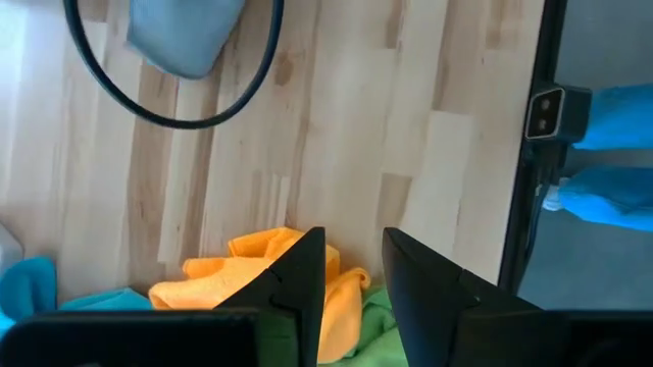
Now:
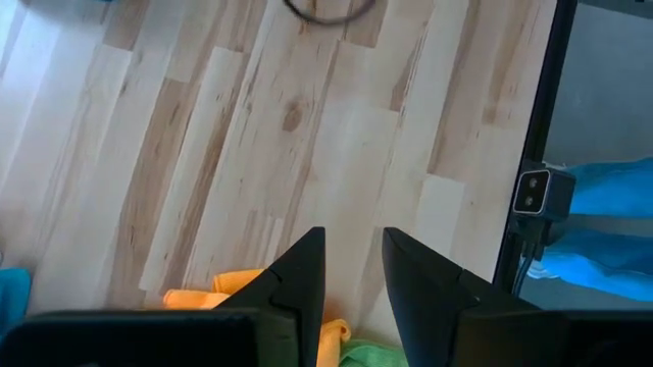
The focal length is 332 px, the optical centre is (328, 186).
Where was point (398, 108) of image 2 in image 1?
[394, 44]
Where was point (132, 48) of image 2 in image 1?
[105, 18]
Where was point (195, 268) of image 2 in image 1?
[209, 236]
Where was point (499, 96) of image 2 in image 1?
[502, 15]
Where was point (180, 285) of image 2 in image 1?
[197, 253]
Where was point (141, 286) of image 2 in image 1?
[160, 259]
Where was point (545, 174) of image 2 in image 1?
[558, 93]
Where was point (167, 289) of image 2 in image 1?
[185, 258]
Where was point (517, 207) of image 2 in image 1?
[530, 133]
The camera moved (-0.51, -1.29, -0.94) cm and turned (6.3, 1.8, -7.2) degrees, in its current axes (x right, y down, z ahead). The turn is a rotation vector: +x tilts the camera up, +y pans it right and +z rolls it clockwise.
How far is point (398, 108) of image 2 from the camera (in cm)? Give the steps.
Same point in image 1: (394, 44)
Lens distortion: small
Corrected for the turn = (394, 44) rotated by (-6.3, -1.8, 7.2) degrees = (395, 94)
Disparity in y = 94 − 108 = -14 px
Pixels from centre = 94 − 186 = -92 px
Depth = (focal length × move down − pixels from centre × move ahead) ÷ disparity = (332 × (-1.29) − (-92) × (-0.94)) ÷ (-14) = (-428.28 − 86.48) ÷ (-14) = -514.76 ÷ (-14) = 36.8 cm
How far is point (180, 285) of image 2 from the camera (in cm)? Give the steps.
Same point in image 1: (197, 253)
Lens distortion: small
Corrected for the turn = (197, 253) rotated by (-6.3, -1.8, 7.2) degrees = (171, 275)
Disparity in y = 275 − 285 = -10 px
Pixels from centre = 275 − 186 = 89 px
Depth = (focal length × move down − pixels from centre × move ahead) ÷ disparity = (332 × (-1.29) − 89 × (-0.94)) ÷ (-10) = (-428.28 − (-83.66)) ÷ (-10) = -344.62 ÷ (-10) = 34.5 cm
